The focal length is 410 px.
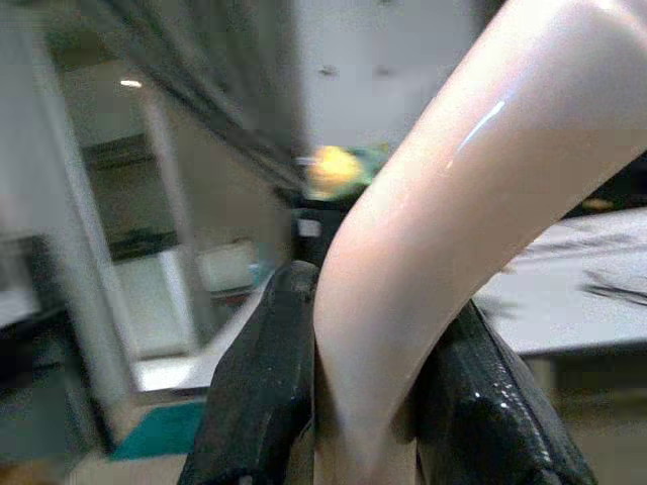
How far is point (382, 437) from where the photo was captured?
0.067 meters

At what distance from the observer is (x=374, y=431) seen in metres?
0.066

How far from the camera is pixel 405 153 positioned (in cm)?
6.3

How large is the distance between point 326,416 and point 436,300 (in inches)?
0.98

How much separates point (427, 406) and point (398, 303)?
18 millimetres

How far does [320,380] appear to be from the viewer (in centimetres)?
6.2

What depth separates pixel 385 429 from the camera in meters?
0.066

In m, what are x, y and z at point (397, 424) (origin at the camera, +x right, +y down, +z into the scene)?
(0.012, 0.031, 0.067)

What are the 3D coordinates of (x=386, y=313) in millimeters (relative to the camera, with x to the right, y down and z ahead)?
(9, 12, 60)

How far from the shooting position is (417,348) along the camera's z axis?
2.42 inches

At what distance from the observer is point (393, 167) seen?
6.4 cm

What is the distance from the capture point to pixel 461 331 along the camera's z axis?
2.42 inches

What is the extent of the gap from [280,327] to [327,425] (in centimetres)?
1.8

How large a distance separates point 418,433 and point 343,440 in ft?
0.042

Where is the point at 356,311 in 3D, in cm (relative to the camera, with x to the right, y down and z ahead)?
(0.5, 1.2, 6.2)

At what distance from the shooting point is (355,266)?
6.2cm
